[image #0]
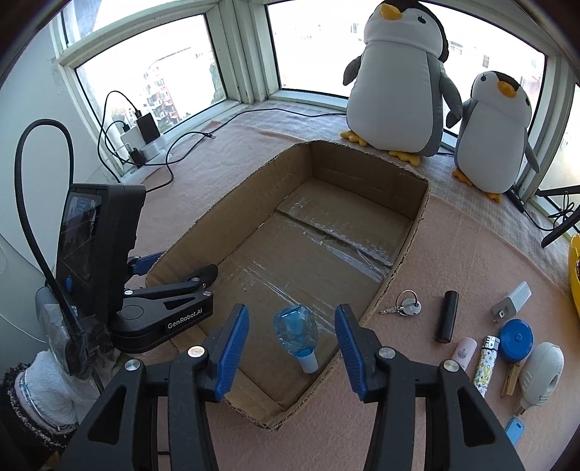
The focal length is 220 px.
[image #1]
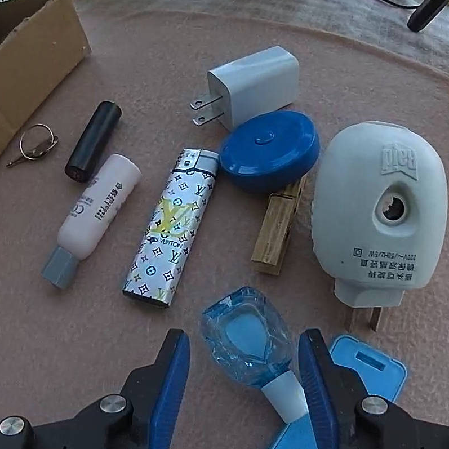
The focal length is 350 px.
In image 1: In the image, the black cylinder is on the left.
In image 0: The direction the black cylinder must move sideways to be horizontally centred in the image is left.
